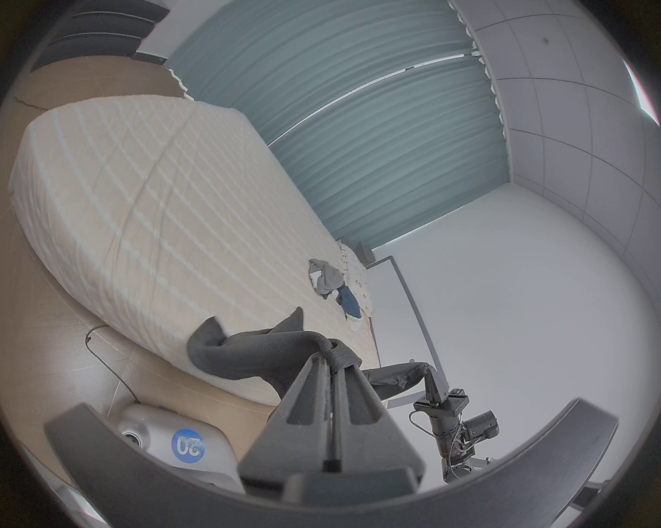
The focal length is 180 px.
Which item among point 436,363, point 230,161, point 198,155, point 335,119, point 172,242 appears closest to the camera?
point 172,242

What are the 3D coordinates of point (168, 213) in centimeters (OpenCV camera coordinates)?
(-40.7, -12.5, 34.5)

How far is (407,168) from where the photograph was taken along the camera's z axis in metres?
1.660

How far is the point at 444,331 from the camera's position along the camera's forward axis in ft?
3.735

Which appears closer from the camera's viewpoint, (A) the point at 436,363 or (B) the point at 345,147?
(A) the point at 436,363

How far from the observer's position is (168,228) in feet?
1.103

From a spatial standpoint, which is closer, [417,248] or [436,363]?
[436,363]

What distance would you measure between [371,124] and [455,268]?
1.566 metres

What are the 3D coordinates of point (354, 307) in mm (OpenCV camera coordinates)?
(162, 285, 1120)

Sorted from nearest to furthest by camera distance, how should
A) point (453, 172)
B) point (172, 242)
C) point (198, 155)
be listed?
point (172, 242), point (198, 155), point (453, 172)

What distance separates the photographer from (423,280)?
156.7 cm

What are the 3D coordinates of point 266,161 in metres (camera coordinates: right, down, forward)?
(-0.435, -0.703, 1.088)

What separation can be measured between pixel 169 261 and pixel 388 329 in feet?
4.920

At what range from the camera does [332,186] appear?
1.774 meters

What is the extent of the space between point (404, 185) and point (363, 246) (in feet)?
2.897

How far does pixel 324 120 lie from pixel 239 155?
104.2cm

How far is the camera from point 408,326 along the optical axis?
133.3 cm

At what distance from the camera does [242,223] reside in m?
0.618

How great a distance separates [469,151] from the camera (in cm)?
148.0

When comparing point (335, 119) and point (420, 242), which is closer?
point (335, 119)

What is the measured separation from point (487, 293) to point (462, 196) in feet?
4.448

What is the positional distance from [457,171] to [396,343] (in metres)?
1.974

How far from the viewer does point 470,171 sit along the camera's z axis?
1624 mm
